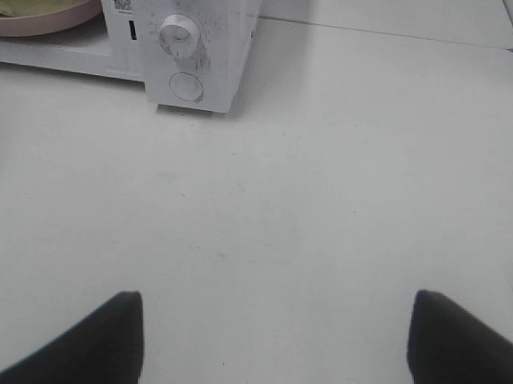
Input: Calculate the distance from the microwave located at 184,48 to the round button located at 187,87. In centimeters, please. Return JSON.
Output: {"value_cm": 6.0}
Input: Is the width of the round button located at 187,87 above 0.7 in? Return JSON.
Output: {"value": true}
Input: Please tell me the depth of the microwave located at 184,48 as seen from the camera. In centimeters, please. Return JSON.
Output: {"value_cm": 44.1}
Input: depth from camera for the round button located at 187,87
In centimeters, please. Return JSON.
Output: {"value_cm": 49.6}
